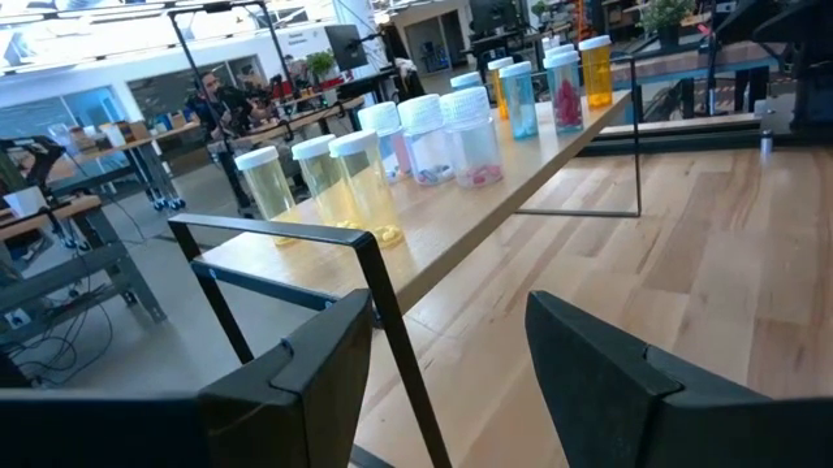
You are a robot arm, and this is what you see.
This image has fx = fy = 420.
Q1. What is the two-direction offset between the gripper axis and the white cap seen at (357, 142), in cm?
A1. 4.4 to the left and 2.6 up

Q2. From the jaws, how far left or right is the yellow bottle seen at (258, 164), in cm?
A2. 11.4 to the left

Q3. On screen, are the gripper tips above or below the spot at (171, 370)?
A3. above

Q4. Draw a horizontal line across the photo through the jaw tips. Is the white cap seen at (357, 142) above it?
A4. yes

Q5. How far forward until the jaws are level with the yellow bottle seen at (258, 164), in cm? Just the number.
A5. 17.4

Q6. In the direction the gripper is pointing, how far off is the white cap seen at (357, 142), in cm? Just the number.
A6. 13.3

